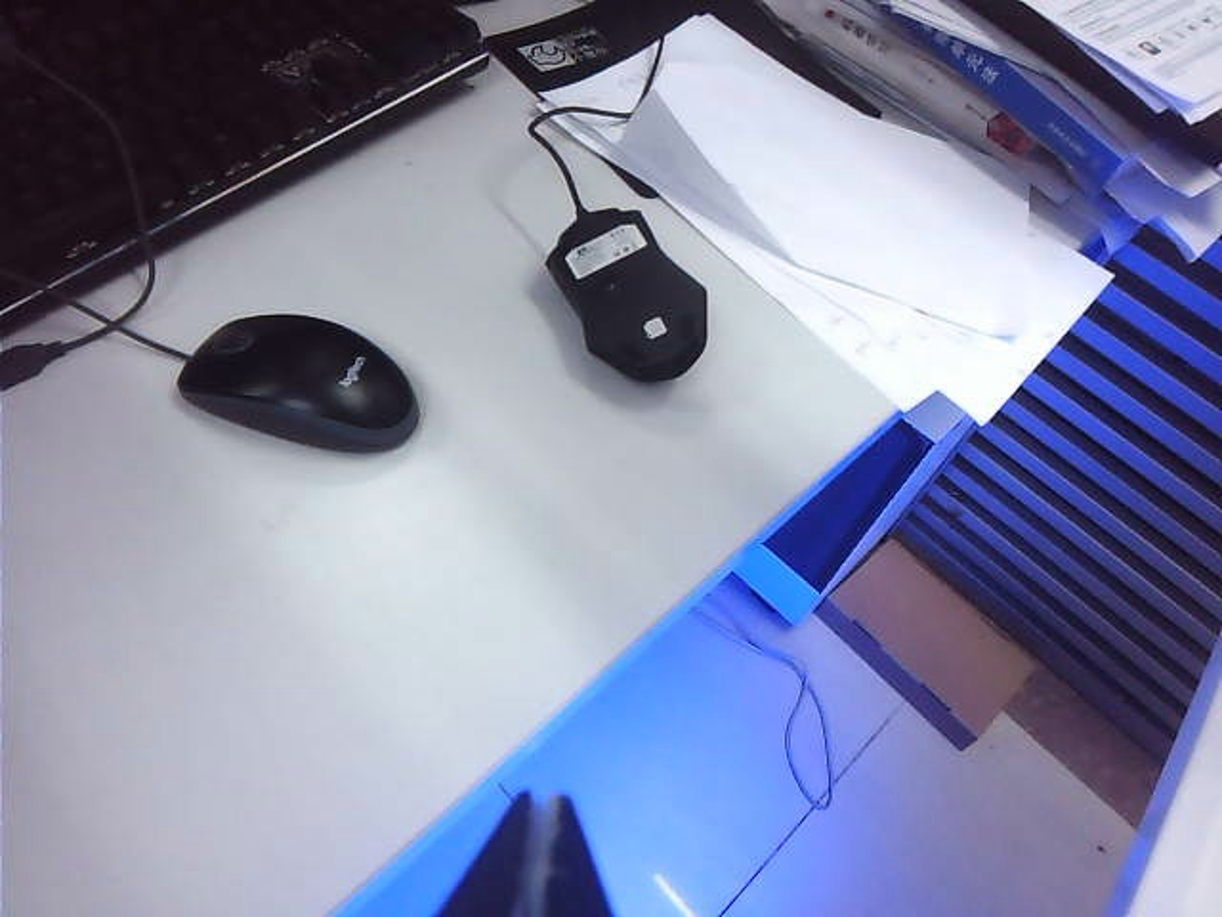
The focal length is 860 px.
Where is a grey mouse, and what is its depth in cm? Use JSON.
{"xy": [298, 381], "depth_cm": 39.9}
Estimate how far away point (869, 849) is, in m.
1.116
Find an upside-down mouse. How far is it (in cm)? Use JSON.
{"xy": [629, 291], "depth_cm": 46.8}
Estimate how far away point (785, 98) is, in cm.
68.7
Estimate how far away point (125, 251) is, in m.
0.451
